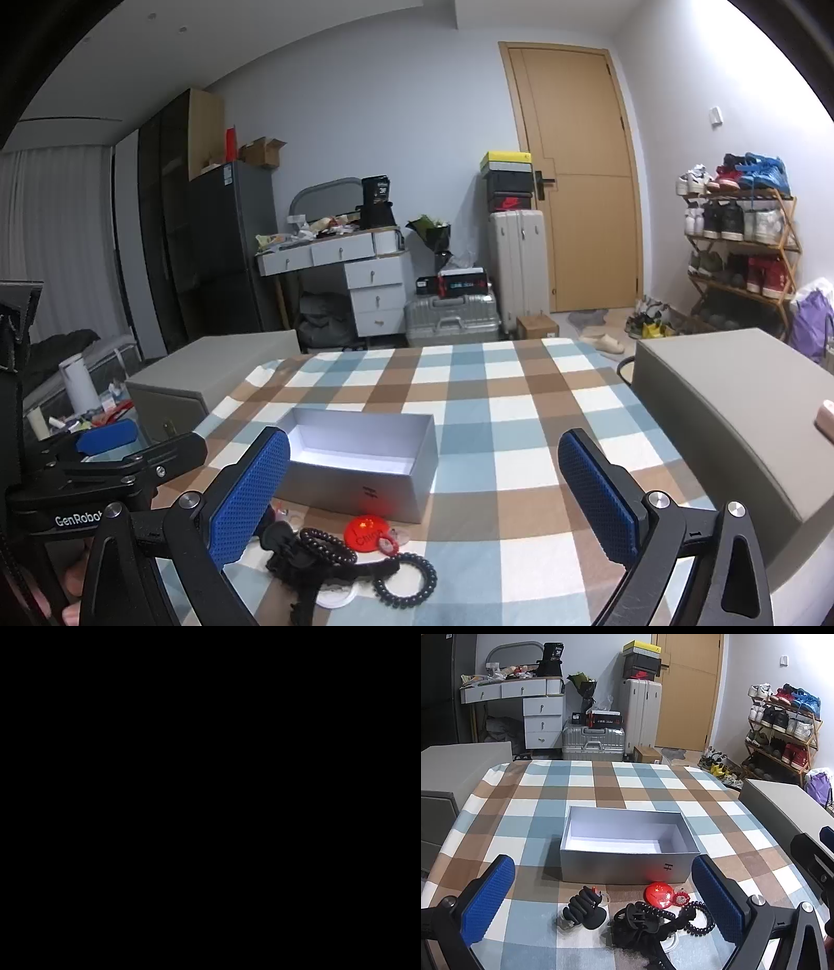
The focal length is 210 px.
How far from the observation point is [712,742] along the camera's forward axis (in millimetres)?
2463

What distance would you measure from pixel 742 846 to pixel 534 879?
38.8cm

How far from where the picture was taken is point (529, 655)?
1477 mm

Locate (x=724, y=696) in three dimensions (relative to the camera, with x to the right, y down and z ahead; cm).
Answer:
(122.9, -126.7, 213.0)

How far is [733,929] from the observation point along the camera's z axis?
6.3 centimetres

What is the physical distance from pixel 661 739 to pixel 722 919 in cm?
245.3

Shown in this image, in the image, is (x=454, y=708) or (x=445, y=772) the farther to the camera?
(x=454, y=708)

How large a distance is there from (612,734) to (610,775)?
1017 millimetres

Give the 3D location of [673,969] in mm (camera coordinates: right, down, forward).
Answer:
(55, 176, 163)

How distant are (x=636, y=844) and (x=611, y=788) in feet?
0.642

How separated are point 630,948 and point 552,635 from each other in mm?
2327

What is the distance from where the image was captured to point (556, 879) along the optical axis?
0.265 m

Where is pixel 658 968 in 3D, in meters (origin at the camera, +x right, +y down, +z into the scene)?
(0.041, 0.186, 0.176)

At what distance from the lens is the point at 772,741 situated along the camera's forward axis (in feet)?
4.392

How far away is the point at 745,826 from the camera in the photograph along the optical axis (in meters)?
0.442

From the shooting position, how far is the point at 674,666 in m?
1.910

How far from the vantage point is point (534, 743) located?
164.0cm

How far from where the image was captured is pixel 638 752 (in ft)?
5.388

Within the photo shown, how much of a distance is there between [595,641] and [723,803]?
2008 mm

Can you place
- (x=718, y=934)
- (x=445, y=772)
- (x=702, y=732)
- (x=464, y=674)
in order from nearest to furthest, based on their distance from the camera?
(x=718, y=934) < (x=445, y=772) < (x=464, y=674) < (x=702, y=732)

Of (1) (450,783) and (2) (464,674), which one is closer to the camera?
(1) (450,783)

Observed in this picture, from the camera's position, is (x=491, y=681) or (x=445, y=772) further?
(x=491, y=681)

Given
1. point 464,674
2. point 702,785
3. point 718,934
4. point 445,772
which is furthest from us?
point 464,674
